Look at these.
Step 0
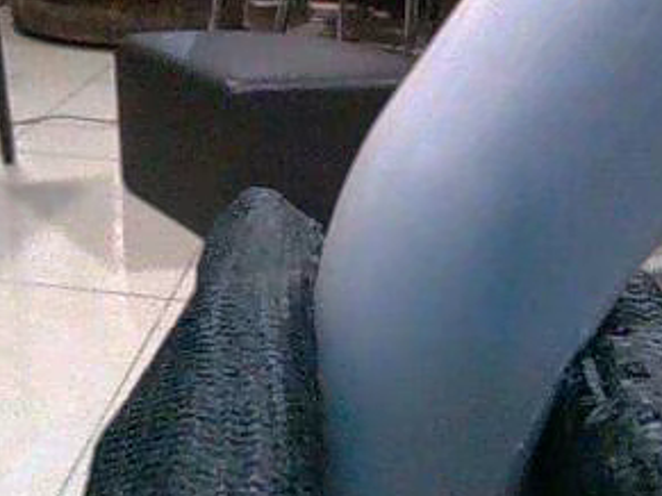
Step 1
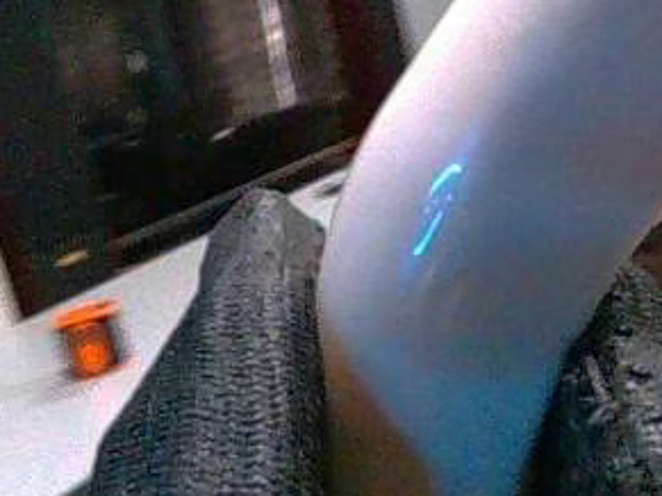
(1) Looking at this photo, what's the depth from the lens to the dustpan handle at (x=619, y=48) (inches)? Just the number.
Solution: 2.5
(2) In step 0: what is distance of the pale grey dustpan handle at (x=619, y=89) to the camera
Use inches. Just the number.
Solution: 2.4
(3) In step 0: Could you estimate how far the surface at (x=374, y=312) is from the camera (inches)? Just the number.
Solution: 2.7
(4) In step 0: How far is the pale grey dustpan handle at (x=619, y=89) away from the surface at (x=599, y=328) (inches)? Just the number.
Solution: 0.8
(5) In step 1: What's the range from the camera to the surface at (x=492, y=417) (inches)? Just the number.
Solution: 2.8
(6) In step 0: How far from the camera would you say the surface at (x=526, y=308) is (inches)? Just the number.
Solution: 2.5
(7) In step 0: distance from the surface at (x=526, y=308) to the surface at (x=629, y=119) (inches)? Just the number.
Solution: 0.6
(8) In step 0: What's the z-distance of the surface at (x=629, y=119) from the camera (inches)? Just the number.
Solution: 2.4
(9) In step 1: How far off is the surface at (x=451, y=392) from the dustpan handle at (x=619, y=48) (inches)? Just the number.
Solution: 1.1
